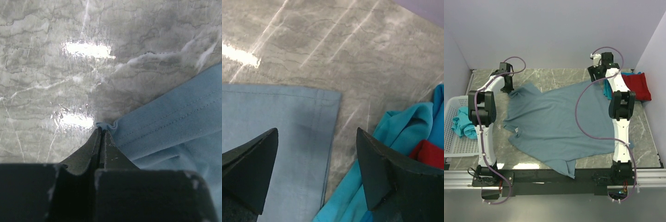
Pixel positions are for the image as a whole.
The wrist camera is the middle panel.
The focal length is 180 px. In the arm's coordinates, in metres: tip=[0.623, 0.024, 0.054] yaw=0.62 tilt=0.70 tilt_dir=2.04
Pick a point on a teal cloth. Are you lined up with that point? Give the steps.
Teal cloth: pixel (402, 125)
Going straight down, the gripper lands at: (313, 122)
Error right in the image ~ 0.077 m
Error up in the image ~ 0.003 m
Image right, in the arm's axes = (cos(yaw), sin(yaw)) = (cos(0.62), sin(0.62)) = (0.814, 0.581)
Image up, in the arm's axes = (-sin(yaw), cos(yaw)) = (-0.581, 0.814)
Move = error right * image right + error up * image up = 0.077 * (0.814, 0.581) + 0.003 * (-0.581, 0.814) = (0.061, 0.047) m
Target = tip + move = (0.623, 0.024) + (0.061, 0.047) = (0.684, 0.071) m
Distance to move = sqrt(0.061**2 + 0.047**2) = 0.077 m
Lined up (within 0.02 m)? 0.077 >= 0.02, so no
